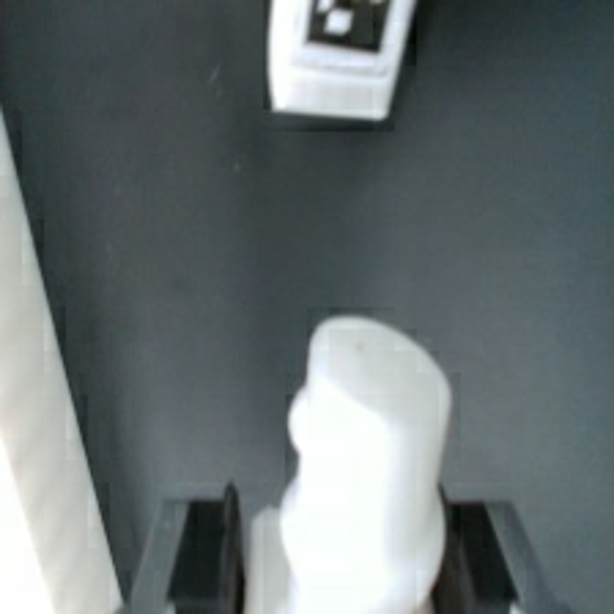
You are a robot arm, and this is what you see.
The estimated depth of point (174,489) from the camera is 6.2 in.
The distance from the camera to point (242,382) is 5.7 in.
In camera coordinates, point (557,319) has a depth of 5.2 in.
From where the picture was taken, point (130,563) is about 6.6 in away.
Point (69,37) appears at a camera distance of 4.9 in.
Measured from the camera, point (176,209) is 5.3 in away.
